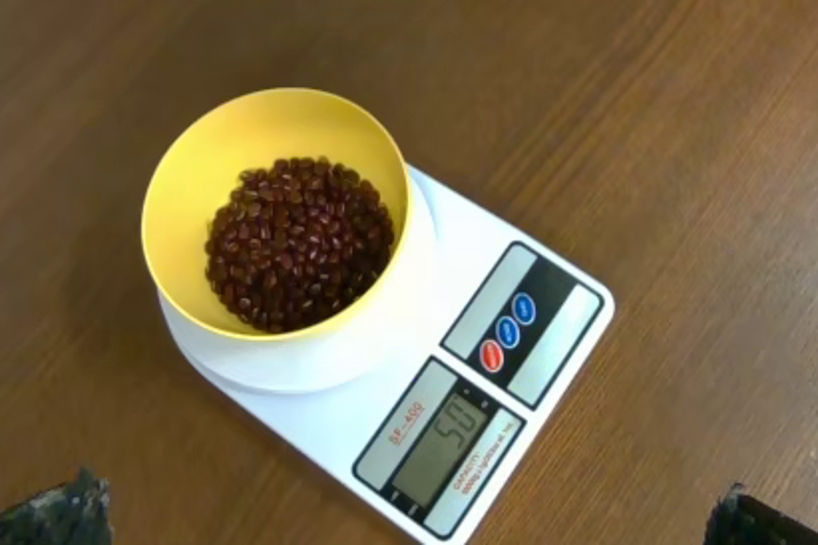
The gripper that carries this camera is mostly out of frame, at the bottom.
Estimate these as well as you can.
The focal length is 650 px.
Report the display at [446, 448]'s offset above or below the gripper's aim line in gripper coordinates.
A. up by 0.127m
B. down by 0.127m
B. down by 0.127m
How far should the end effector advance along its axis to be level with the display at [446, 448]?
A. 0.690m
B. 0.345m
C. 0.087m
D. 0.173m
D. 0.173m
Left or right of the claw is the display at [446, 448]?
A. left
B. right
B. right
